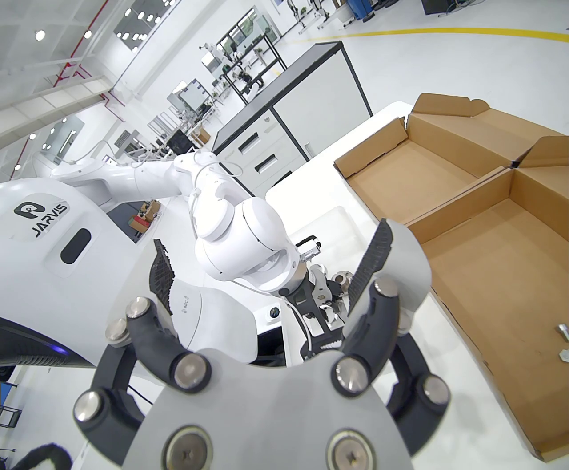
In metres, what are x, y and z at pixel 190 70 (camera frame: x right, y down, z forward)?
(-2.052, -3.903, 5.218)

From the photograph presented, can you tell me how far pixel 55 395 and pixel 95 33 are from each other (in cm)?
712.3

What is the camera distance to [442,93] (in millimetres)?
1611

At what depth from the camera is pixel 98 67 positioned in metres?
5.095

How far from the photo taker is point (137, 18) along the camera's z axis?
4586mm

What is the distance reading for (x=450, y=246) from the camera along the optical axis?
359mm

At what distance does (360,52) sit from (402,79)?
1.726m

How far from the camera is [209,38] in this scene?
4878mm

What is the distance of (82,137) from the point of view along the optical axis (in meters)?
5.259

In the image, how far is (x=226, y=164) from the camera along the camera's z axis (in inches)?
41.99

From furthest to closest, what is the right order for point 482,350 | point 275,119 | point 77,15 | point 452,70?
1. point 77,15
2. point 452,70
3. point 275,119
4. point 482,350

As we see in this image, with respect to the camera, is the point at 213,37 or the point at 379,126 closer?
the point at 379,126

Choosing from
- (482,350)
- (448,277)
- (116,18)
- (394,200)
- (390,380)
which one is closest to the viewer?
(482,350)

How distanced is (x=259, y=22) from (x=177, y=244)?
17.686 feet

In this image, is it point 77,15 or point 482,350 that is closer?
point 482,350

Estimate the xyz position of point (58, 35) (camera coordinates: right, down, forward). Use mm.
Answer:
(-4264, -3841, 3767)

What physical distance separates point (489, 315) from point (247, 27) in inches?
261.64

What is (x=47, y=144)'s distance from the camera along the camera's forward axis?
4.904 m

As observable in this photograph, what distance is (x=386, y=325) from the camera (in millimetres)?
64

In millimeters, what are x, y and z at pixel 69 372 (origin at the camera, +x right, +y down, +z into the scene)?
(-2808, 2037, 2769)

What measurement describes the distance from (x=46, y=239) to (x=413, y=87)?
8.789ft

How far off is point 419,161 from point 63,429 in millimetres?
3938

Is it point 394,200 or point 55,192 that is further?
point 394,200
